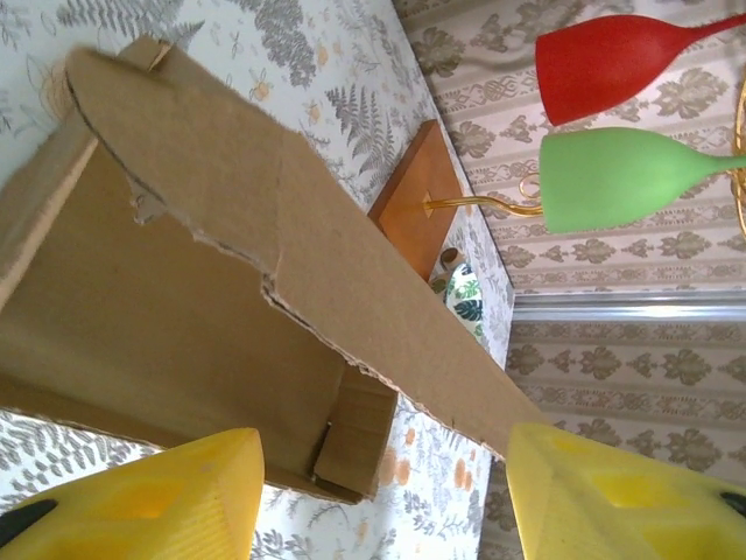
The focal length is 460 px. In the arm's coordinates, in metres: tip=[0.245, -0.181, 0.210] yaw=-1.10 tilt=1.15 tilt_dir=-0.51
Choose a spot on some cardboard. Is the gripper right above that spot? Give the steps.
Cardboard: pixel (301, 362)
Spot straight below the gripper: (10, 392)
Offset right in the picture ≈ 0.200 m
Offset up in the picture ≈ -0.006 m, ignoring height (the point only appears above the landing spot because of the viewpoint)
Picture right, in the arm's axes = (cos(yaw), sin(yaw)) = (cos(-1.10), sin(-1.10)) = (0.454, -0.891)
Picture up, in the arm's axes = (-sin(yaw), cos(yaw)) = (0.891, 0.454)
Move = offset right * picture right + offset up * picture up = 0.200 * (0.454, -0.891) + (-0.006) * (0.891, 0.454) = (0.085, -0.181) m
New position = tip + move = (0.245, -0.181) + (0.085, -0.181) = (0.330, -0.362) m
Length of the move = sqrt(0.085^2 + (-0.181)^2) = 0.200 m
Lined up (within 0.02 m)? 0.200 >= 0.02, so no
